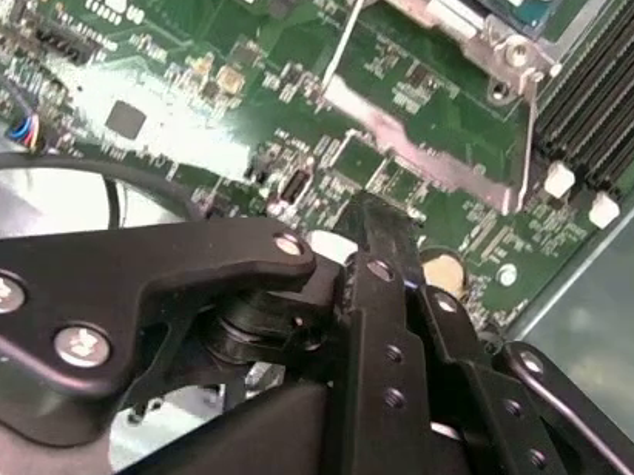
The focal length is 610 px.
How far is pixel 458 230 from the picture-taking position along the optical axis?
8.87 inches

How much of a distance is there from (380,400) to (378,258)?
5.6 centimetres

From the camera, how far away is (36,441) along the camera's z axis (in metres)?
0.067

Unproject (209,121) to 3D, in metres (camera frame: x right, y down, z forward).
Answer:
(-0.036, -0.039, 0.208)

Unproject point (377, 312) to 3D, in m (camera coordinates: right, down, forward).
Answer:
(0.011, 0.014, 0.109)

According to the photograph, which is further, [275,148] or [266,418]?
[275,148]

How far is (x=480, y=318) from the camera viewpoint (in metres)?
0.241

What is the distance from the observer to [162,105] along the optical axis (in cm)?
20.6

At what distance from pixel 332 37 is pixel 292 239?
10.2cm

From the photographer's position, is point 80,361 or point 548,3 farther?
point 548,3

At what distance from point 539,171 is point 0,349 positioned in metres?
0.175

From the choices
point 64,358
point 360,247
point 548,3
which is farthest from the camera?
point 548,3

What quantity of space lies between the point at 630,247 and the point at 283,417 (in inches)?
6.83

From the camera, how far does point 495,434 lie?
8.6 centimetres

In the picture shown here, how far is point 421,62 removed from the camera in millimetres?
201

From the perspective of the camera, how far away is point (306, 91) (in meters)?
0.204

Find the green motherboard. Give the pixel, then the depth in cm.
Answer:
(196,68), 20.1 cm

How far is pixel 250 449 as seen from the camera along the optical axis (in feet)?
0.234
